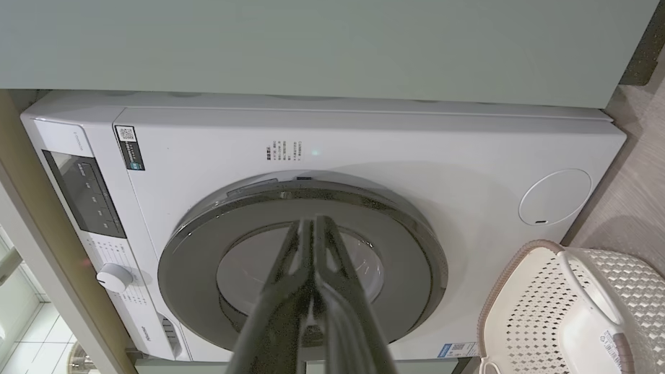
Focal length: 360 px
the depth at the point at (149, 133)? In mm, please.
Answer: Approx. 439 millimetres.
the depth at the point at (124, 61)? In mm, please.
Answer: Approx. 387 millimetres.
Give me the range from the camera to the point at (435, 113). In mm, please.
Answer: Approx. 480 millimetres.
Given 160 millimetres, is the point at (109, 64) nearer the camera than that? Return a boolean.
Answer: False
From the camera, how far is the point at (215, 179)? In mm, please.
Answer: Approx. 483 millimetres.
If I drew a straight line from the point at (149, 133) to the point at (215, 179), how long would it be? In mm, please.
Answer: Approx. 104 millimetres.
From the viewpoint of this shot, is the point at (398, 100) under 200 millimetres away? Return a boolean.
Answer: False
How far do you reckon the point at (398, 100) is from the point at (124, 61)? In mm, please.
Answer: Approx. 347 millimetres.
